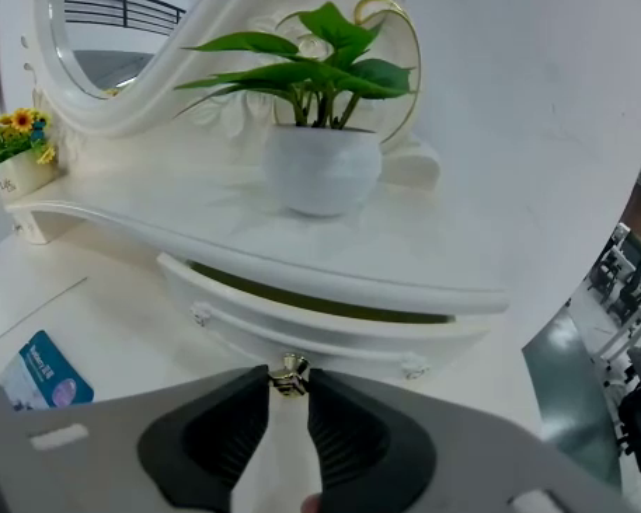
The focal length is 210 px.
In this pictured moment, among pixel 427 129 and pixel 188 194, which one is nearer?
pixel 188 194

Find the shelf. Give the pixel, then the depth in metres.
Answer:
(431, 262), 0.093 metres

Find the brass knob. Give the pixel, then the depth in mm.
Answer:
(291, 373), 100 mm

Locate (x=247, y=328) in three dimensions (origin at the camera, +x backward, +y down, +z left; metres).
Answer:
(-0.099, 0.037, 0.036)

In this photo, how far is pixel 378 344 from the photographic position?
9.8 cm

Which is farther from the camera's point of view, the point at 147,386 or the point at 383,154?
the point at 383,154

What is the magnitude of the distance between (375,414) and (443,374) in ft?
0.37

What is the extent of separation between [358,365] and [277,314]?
5.3 cm

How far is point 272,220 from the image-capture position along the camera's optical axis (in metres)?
0.11

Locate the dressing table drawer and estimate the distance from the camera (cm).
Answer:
(317, 317), 9.3 cm

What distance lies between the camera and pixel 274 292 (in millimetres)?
96

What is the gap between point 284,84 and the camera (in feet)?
0.22

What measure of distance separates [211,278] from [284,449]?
0.359 feet

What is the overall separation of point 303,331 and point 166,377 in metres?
0.11

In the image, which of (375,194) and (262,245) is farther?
(375,194)

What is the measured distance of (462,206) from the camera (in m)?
0.19

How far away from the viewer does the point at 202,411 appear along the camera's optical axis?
0.180 feet

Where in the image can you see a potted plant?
[323, 143]

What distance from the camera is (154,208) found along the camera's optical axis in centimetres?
11.1

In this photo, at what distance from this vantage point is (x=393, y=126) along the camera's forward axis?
0.15m

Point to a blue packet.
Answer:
(48, 373)

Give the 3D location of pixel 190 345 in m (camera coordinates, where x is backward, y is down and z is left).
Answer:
(-0.133, 0.068, 0.097)
